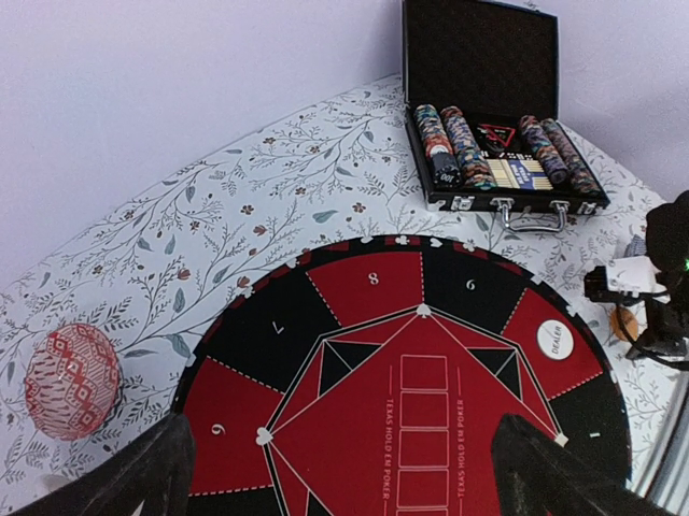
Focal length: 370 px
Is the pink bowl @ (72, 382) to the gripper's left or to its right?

left

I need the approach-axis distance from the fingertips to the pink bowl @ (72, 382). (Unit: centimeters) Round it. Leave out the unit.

15

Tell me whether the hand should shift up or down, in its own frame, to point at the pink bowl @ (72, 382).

down

